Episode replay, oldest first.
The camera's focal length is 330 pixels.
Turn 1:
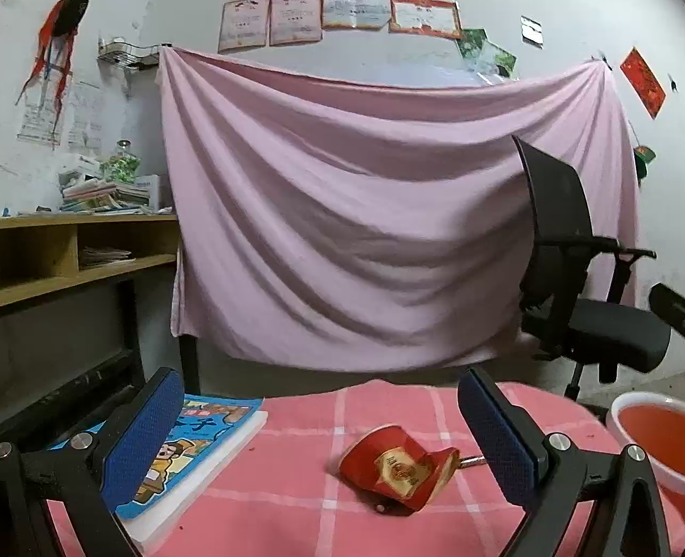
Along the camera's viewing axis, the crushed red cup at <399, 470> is 0.195 m out.
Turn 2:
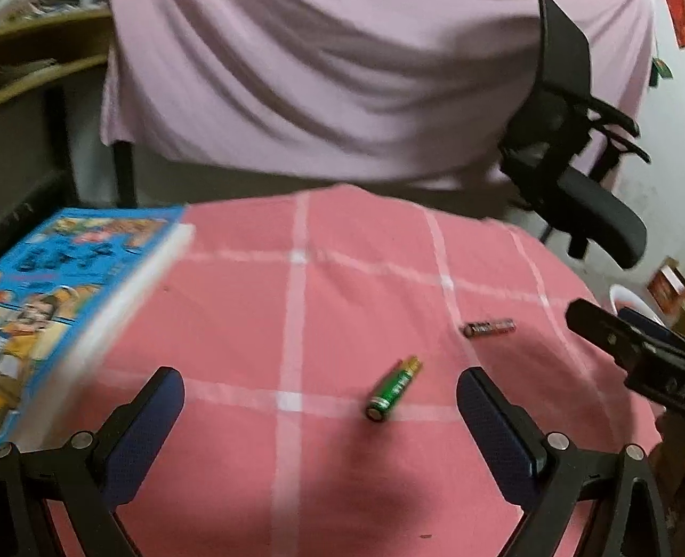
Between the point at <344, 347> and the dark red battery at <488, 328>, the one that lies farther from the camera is the dark red battery at <488, 328>.
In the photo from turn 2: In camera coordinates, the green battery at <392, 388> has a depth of 0.138 m.
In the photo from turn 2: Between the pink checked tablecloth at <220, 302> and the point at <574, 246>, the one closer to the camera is the pink checked tablecloth at <220, 302>.
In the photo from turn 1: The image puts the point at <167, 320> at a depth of 1.138 m.
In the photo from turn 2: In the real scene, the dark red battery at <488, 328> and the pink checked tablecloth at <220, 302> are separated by 0.161 m, point to point.
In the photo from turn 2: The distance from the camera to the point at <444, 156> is 0.938 m.
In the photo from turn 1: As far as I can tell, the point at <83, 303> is 0.894 m from the camera.
